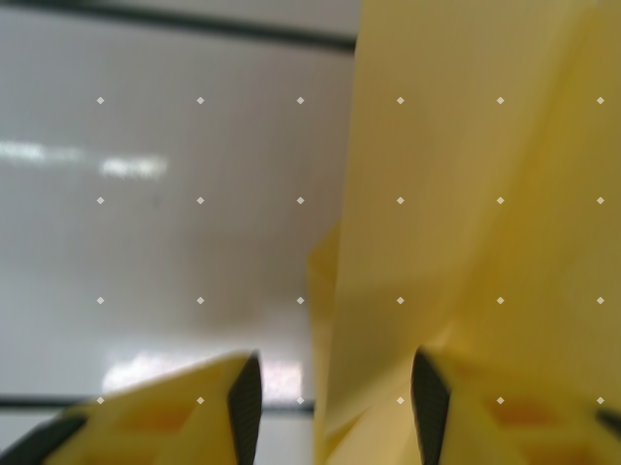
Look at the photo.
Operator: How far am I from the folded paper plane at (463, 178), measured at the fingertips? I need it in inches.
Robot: 2.3
